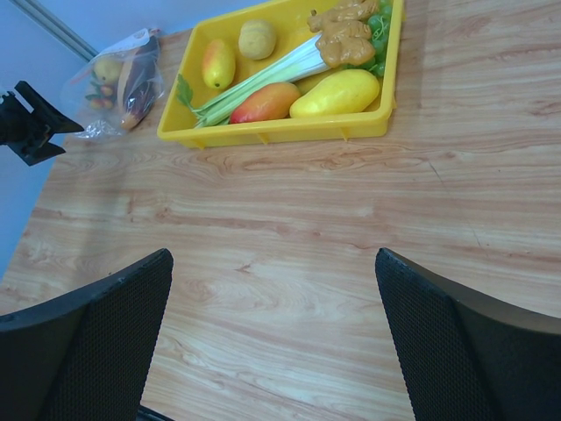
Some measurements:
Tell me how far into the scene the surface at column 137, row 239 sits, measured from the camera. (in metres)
0.575m

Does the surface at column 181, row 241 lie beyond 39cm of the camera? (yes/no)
yes

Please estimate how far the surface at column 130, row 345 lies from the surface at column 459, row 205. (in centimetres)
36.5cm

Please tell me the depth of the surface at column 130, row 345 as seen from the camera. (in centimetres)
10.5cm

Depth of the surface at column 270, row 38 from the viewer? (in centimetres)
55.3cm

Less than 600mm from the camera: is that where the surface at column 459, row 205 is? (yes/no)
yes

